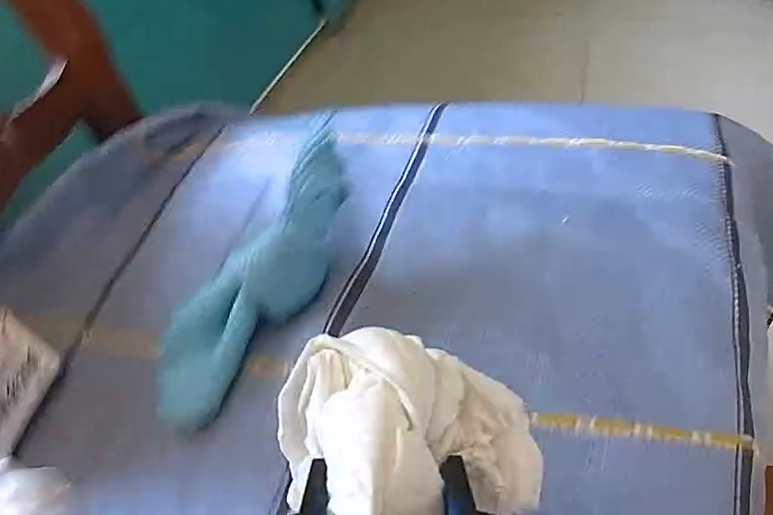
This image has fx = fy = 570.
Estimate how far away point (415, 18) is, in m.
1.34
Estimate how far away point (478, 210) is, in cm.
26.6
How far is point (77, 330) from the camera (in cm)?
29.4
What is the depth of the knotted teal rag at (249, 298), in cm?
24.0
